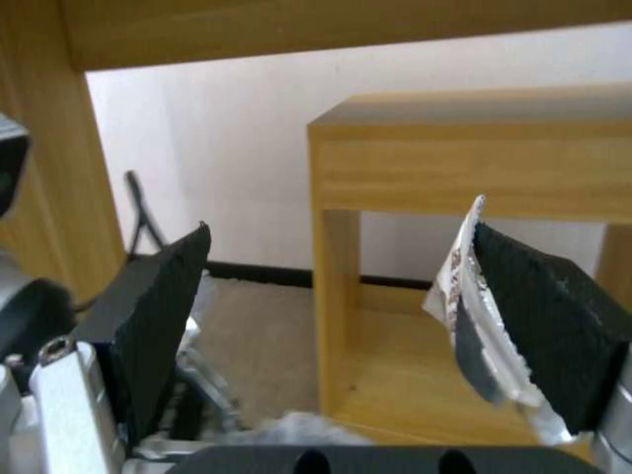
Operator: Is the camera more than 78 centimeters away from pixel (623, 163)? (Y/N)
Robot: N
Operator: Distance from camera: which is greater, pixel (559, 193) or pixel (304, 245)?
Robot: pixel (304, 245)
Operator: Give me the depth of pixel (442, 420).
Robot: 53.5 centimeters
